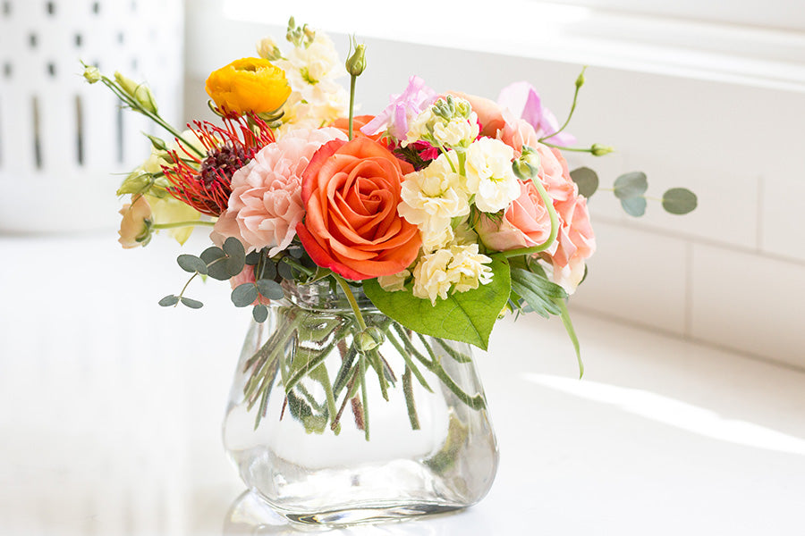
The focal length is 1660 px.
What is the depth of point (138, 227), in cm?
89.4
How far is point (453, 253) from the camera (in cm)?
84.0
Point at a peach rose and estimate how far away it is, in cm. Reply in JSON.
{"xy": [357, 210], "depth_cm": 83.0}
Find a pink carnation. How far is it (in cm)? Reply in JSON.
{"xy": [271, 192], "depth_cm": 83.5}
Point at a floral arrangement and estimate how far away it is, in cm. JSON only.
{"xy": [370, 197], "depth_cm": 83.4}
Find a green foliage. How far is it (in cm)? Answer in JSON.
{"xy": [451, 310], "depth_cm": 85.9}
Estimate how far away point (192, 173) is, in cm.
88.2
